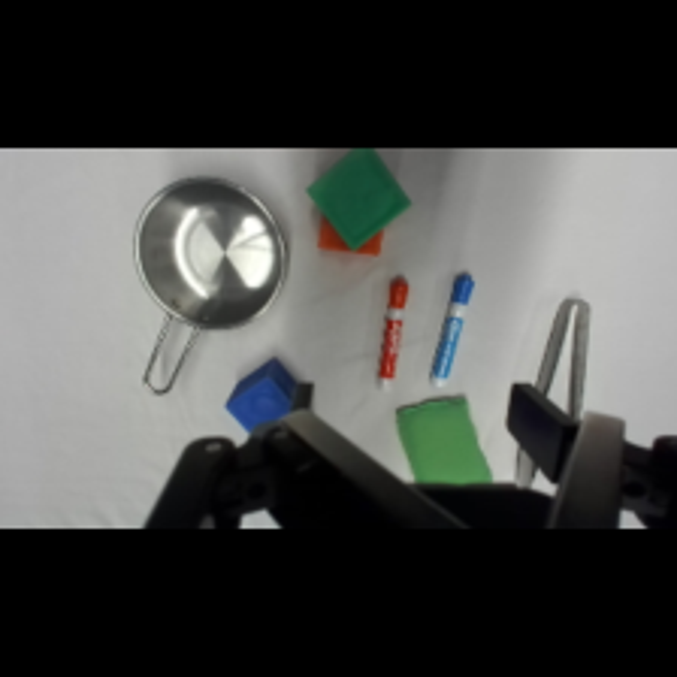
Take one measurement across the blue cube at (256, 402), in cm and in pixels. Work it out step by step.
Actual span: about 6.7 cm
Opposite edges: (236, 416), (291, 379)
Span in the image = sqrt((291 - 236)^2 + (416 - 379)^2) = 66 px
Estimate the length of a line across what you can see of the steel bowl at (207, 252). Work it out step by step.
Actual span: about 12.5 cm
Opposite edges: (147, 288), (283, 281)
Span in the image = sqrt((283 - 147)^2 + (288 - 281)^2) = 136 px
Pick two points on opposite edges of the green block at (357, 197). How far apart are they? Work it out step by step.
Actual span: about 6.4 cm
Opposite edges: (328, 220), (389, 174)
Span in the image = sqrt((389 - 328)^2 + (220 - 174)^2) = 76 px
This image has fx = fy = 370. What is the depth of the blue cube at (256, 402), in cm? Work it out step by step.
Depth = focal length * actual span / span in the image = 370 * 6.7 / 66 = 37.6 cm
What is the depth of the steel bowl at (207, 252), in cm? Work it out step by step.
Depth = focal length * actual span / span in the image = 370 * 12.5 / 136 = 34.0 cm
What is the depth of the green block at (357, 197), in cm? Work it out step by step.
Depth = focal length * actual span / span in the image = 370 * 6.4 / 76 = 31.2 cm
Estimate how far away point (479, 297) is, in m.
0.400
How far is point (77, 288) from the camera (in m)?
0.378
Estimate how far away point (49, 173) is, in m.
0.346
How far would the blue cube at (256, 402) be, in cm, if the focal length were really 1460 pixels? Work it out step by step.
Depth = focal length * actual span / span in the image = 1460 * 6.7 / 66 = 148.2 cm
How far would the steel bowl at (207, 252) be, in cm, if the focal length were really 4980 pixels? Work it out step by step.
Depth = focal length * actual span / span in the image = 4980 * 12.5 / 136 = 457.7 cm
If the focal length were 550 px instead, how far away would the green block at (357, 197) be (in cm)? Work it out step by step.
Depth = focal length * actual span / span in the image = 550 * 6.4 / 76 = 46.3 cm
